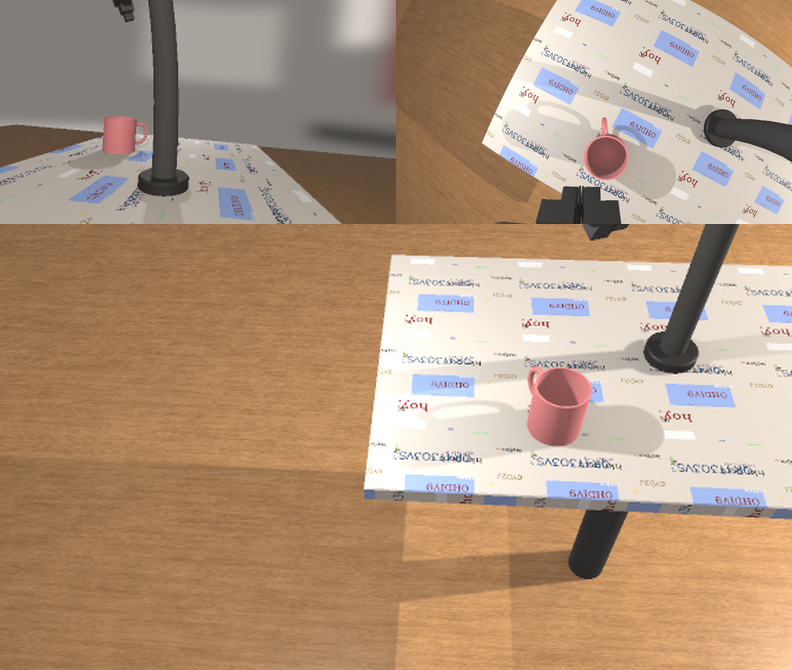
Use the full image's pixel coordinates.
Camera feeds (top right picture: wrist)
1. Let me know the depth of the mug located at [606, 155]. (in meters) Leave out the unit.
0.524
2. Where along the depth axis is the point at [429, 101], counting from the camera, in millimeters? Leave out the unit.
1422
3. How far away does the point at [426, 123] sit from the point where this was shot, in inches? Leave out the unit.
55.8
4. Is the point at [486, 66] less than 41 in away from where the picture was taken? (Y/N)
N
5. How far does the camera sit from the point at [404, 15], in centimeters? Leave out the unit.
152.2
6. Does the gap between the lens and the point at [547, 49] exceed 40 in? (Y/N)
N
